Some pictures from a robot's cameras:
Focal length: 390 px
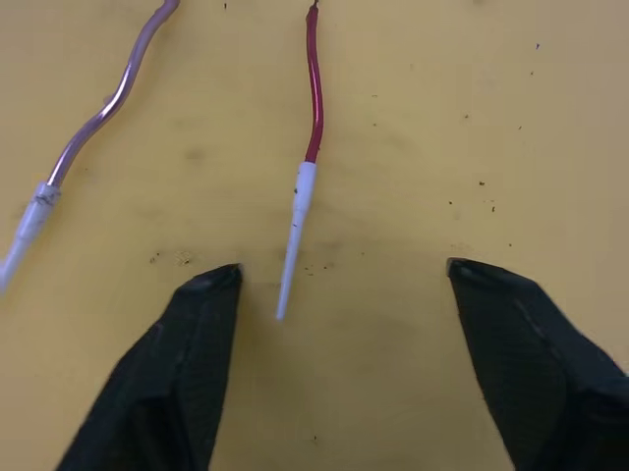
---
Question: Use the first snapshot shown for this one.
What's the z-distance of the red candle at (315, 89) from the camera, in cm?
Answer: 11.7 cm

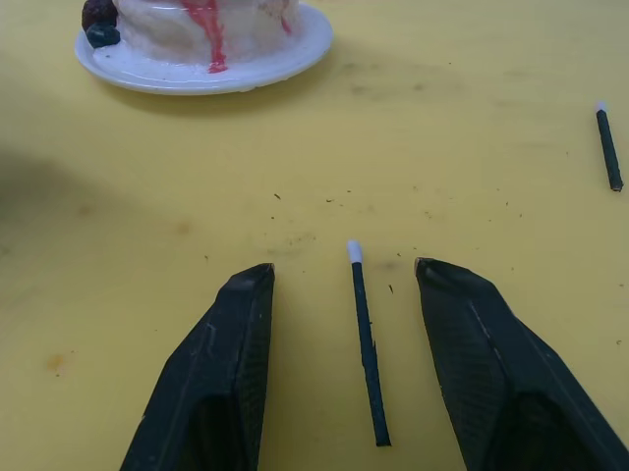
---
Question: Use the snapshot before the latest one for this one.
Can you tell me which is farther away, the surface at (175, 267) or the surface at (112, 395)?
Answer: the surface at (175, 267)

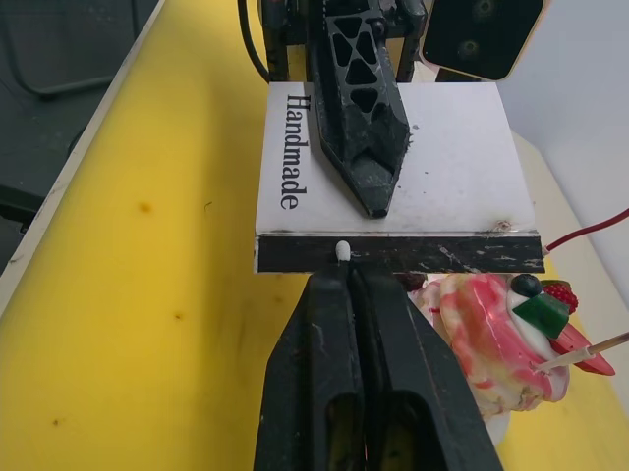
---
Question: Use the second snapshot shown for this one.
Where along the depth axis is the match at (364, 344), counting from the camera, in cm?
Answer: 9.8 cm

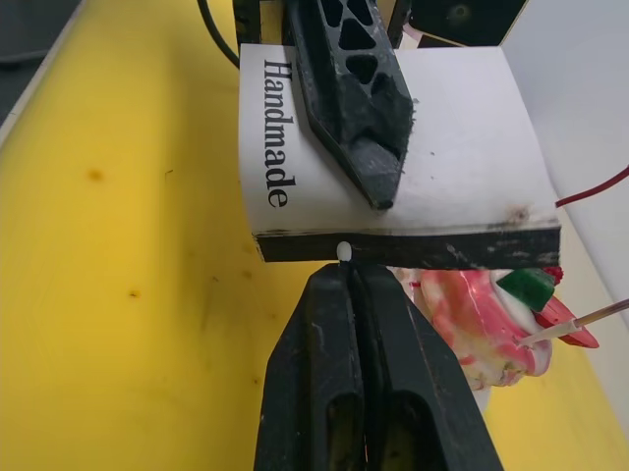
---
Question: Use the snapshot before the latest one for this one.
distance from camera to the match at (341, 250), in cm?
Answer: 10.7 cm

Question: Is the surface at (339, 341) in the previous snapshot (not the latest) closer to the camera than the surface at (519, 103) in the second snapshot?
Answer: yes

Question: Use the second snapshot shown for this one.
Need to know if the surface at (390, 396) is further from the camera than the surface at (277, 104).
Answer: no

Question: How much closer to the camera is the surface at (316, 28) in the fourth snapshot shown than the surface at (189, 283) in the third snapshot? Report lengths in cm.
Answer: 7.8 cm

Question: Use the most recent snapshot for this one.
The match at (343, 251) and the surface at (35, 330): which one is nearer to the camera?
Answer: the match at (343, 251)

